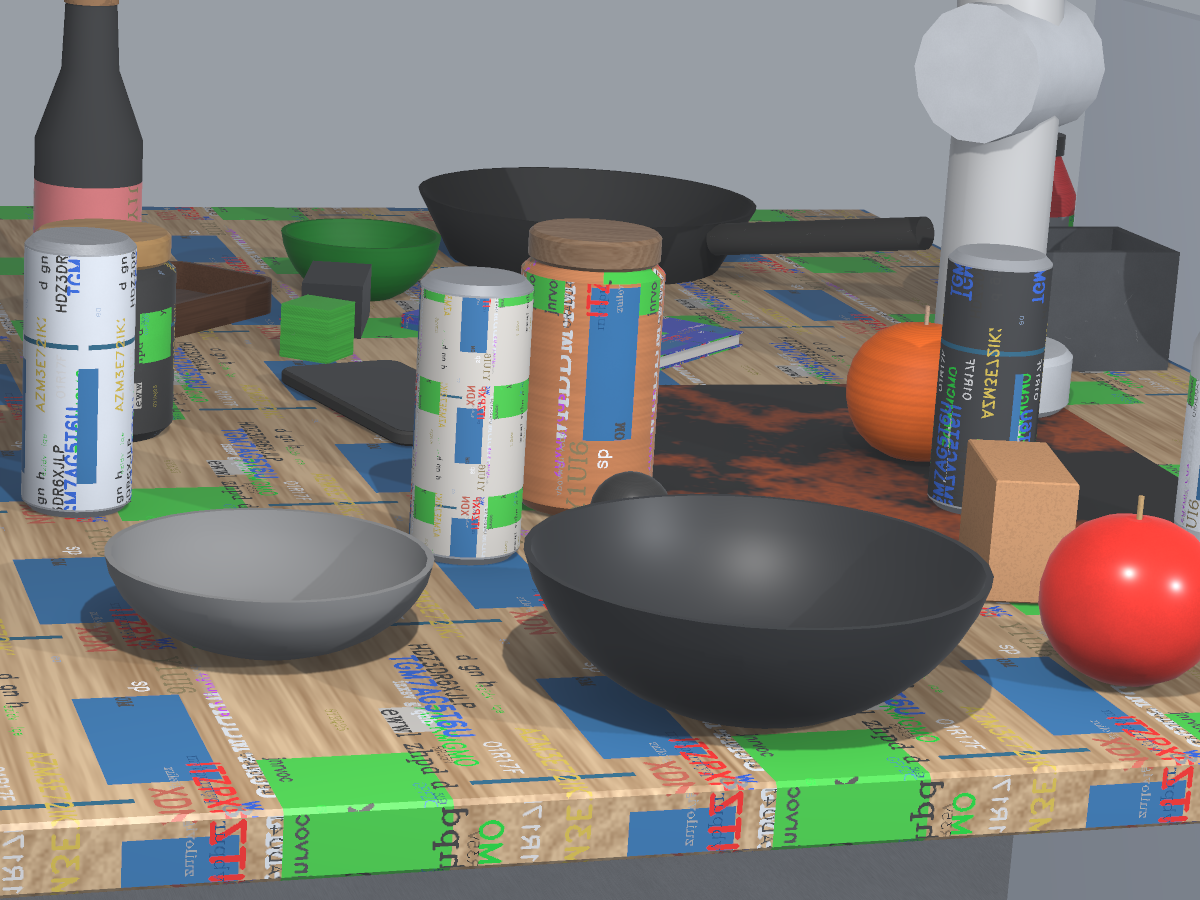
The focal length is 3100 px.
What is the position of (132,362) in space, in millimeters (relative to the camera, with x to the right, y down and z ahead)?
(-226, -42, 1494)

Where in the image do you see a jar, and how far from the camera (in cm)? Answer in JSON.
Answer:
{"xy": [591, 357], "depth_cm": 151.4}

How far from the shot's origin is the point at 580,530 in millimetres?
1338

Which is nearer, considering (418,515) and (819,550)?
(819,550)

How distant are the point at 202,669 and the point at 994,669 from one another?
1.126 feet

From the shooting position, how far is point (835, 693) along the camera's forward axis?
4.003ft

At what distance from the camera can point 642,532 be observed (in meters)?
1.361

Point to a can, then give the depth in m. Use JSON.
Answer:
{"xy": [471, 413], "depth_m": 1.433}

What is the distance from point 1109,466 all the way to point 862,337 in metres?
0.326

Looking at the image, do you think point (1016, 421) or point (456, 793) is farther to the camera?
point (1016, 421)

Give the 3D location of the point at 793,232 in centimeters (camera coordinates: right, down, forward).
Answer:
(12.9, -14.5, 207.1)

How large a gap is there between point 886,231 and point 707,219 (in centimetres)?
25.7

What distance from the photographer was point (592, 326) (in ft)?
4.956

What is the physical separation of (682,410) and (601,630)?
560mm

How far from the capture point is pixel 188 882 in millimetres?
1135

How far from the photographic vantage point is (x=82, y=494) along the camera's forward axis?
1487mm

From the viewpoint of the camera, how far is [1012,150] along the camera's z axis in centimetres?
177.6

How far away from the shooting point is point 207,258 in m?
2.125

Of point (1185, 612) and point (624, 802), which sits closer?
point (624, 802)
